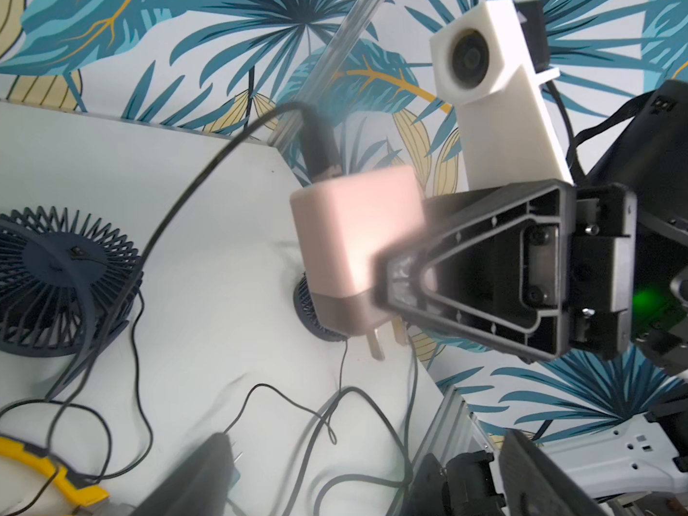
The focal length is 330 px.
Q: In which direction and by how much should the end effector translate sideways to align with the dark blue slatted fan at (42, 282)? Give it in inches. Roughly is fine. Leave out the unit. Use signs: + is right.
A: -11
Q: Would a 3 inches advance of the TCP along its approach vector fall short of the dark blue slatted fan at (42, 282)? Yes or no?
A: Yes.
